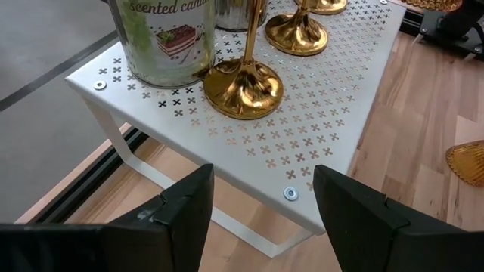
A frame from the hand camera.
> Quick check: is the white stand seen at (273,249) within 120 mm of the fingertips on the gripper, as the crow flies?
no
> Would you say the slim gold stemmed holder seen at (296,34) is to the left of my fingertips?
no
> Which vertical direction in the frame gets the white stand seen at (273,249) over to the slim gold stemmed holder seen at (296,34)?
up
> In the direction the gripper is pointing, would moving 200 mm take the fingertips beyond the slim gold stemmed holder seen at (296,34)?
yes
